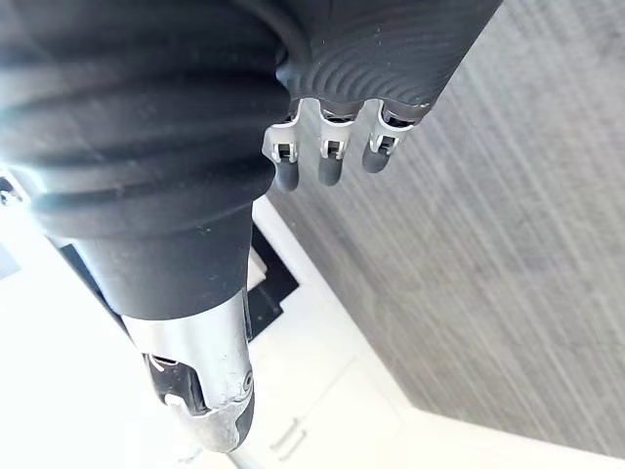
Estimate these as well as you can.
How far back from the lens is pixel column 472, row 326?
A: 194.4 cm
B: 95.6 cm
B
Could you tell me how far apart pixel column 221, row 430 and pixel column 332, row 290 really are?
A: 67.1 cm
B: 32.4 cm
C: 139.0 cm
C
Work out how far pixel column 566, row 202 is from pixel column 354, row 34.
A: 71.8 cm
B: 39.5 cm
A
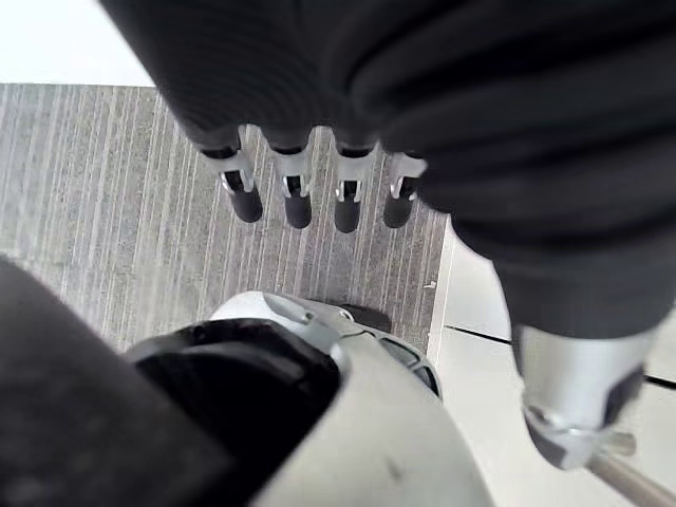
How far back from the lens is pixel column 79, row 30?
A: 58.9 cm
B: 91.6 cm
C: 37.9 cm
A
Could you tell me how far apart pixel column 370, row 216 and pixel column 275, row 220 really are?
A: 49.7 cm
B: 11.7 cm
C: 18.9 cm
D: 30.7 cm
C
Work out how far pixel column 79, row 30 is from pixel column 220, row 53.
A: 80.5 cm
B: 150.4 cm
A
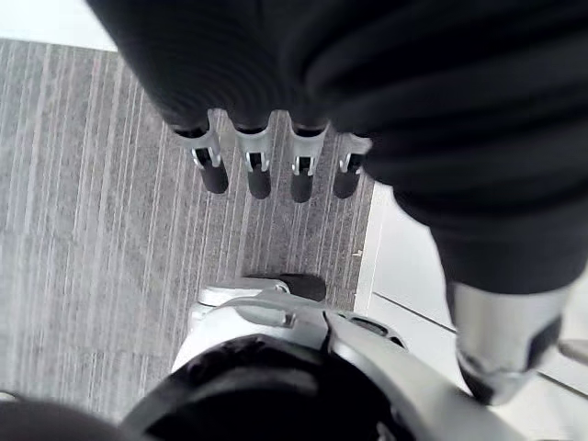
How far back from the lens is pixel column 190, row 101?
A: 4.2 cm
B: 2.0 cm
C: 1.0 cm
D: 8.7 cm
D
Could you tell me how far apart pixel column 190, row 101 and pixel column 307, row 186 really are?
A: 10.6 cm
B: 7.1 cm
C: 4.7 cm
A
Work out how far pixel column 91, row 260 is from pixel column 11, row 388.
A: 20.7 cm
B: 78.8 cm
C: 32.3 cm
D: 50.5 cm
C
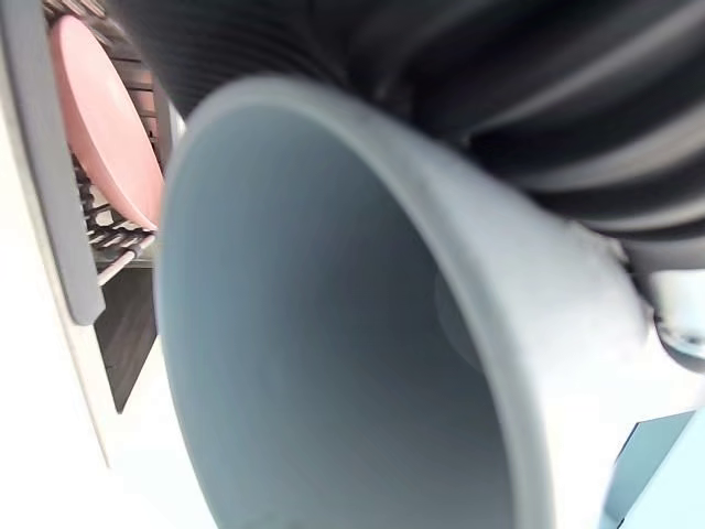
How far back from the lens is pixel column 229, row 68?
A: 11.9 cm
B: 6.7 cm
B
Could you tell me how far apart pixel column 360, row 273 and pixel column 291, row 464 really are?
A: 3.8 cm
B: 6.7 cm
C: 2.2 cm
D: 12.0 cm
B
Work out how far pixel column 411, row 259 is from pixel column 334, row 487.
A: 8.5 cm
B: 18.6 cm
A
